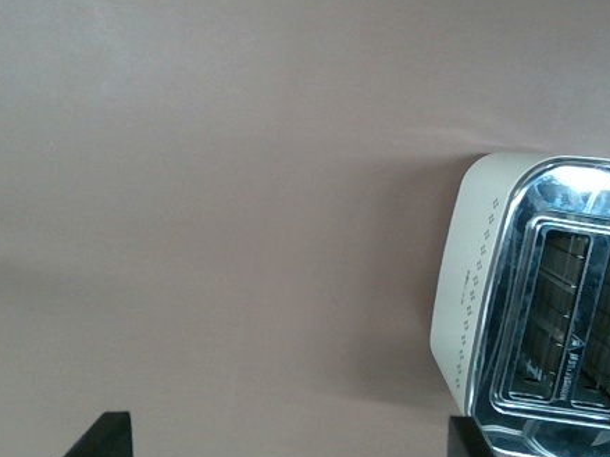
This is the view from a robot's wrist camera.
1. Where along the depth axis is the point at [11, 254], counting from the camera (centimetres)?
Roughly 60.3 centimetres
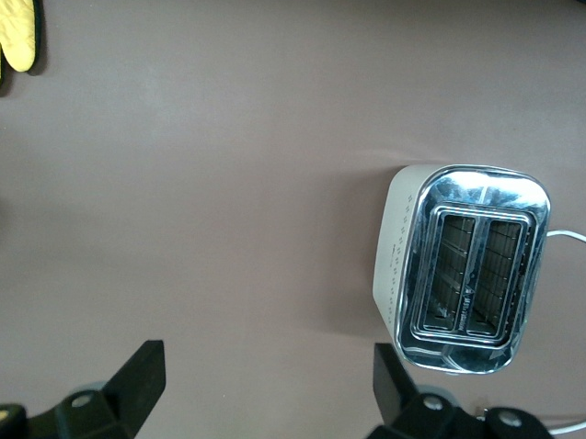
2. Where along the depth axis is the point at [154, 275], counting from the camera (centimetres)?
Roughly 61.2 centimetres
